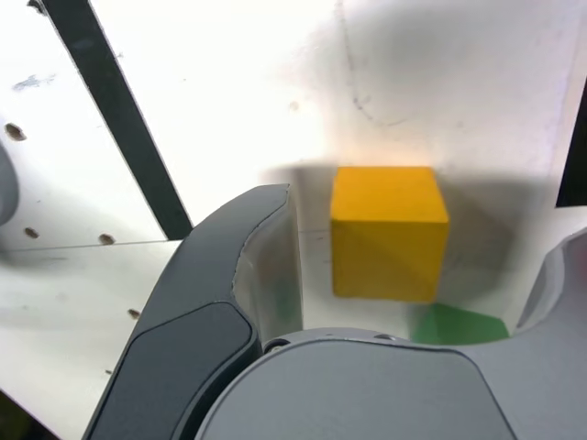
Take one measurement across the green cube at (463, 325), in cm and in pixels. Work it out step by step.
Real size ~ 4.6 cm
Opposite edges: (417, 323), (506, 327)
Size in pixels = sqrt((506 - 417)**2 + (327 - 323)**2) = 89 px
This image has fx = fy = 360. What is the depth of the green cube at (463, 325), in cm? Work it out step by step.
Distance from the camera = focal length * real size / size in pixels = 360 * 4.6 / 89 = 18.6 cm
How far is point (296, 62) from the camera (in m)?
0.134
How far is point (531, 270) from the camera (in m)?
0.171
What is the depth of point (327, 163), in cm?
15.6
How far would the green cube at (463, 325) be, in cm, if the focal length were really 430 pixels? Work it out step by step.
Distance from the camera = focal length * real size / size in pixels = 430 * 4.6 / 89 = 22.2 cm
